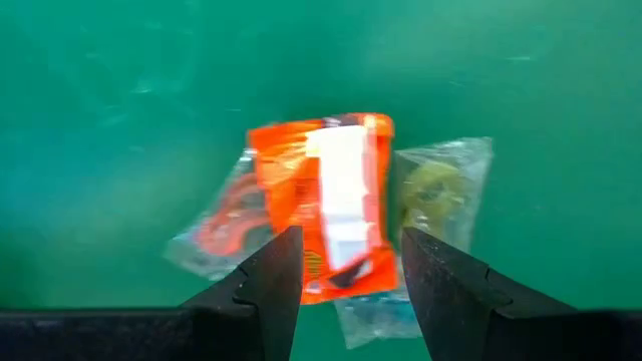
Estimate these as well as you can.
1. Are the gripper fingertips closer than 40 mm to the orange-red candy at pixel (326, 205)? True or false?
True
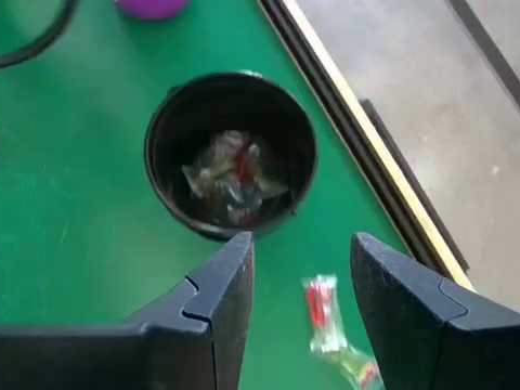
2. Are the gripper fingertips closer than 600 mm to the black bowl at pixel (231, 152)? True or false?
True
